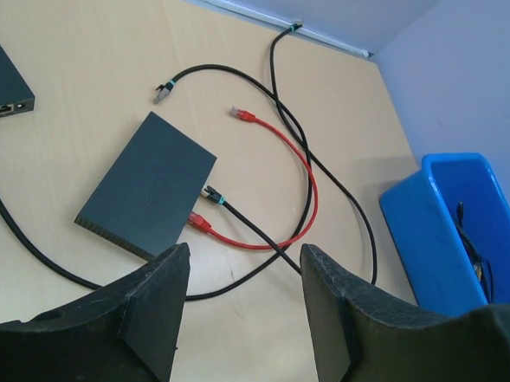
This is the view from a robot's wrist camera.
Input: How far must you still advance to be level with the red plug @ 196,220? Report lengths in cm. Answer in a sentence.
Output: To be level with the red plug @ 196,220, the gripper must still advance 16.6 cm.
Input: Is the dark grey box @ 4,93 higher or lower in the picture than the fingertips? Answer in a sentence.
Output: In the picture, the dark grey box @ 4,93 appears higher than the fingertips.
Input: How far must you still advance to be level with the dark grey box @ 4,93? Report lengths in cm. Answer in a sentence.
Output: To be level with the dark grey box @ 4,93, the gripper must still advance 20.7 cm.
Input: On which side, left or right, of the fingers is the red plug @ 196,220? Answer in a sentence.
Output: Relative to the gripper, the red plug @ 196,220 is on the left.
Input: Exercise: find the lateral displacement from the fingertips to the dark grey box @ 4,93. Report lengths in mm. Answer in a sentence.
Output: The left-right offset of the dark grey box @ 4,93 with respect to the end effector is 234 mm to the left.
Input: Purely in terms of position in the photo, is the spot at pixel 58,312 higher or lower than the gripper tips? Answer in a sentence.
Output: In the photo, the spot at pixel 58,312 appears lower than the gripper tips.
